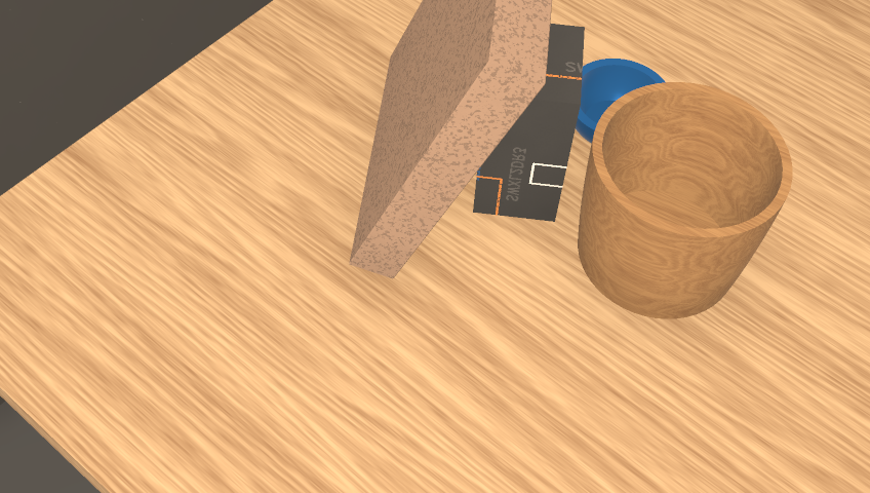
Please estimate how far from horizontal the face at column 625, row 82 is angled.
69°

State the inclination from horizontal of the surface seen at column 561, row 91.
0°

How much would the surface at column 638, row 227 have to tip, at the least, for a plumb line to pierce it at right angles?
90°

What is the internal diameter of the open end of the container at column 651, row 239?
8.1cm

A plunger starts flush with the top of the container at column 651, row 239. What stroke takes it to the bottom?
7.3cm

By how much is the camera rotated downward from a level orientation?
56°

